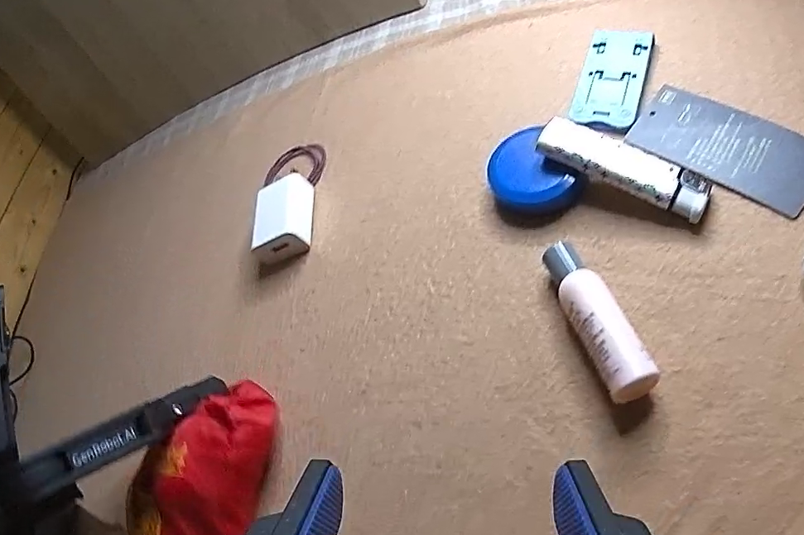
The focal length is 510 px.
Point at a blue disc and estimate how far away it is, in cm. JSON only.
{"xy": [525, 177], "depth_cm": 24.4}
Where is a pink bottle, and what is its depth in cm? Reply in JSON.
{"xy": [599, 330], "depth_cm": 19.4}
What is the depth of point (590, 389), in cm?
20.9
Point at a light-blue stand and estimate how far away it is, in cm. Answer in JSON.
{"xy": [616, 78], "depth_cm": 25.4}
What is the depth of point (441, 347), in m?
0.25
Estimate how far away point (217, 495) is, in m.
0.24
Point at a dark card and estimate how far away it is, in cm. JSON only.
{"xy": [740, 152], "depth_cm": 21.3}
